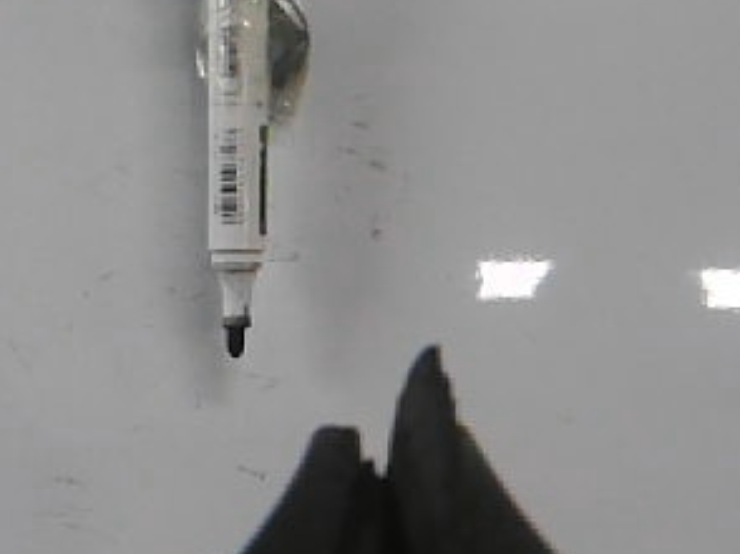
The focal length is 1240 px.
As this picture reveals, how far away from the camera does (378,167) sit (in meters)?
0.328

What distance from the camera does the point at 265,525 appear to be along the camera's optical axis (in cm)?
9.3

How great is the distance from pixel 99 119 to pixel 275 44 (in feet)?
0.177

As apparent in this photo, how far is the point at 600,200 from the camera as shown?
12.69 inches

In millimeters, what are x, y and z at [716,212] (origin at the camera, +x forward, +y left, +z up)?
(320, -90, 17)

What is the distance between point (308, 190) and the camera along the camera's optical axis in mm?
328

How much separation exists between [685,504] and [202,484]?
122 mm

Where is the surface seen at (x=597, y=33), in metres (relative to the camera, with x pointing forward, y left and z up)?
(0.326, -0.060, 0.064)

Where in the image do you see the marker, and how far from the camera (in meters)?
(237, 112), 0.305 meters

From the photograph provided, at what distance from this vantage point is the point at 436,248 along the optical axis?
1.063 feet

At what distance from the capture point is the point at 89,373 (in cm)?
32.5

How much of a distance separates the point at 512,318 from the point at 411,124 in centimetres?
5.8

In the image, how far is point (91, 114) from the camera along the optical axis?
331 mm

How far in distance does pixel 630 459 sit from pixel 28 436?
6.06 inches

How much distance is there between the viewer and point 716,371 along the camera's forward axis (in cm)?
31.6
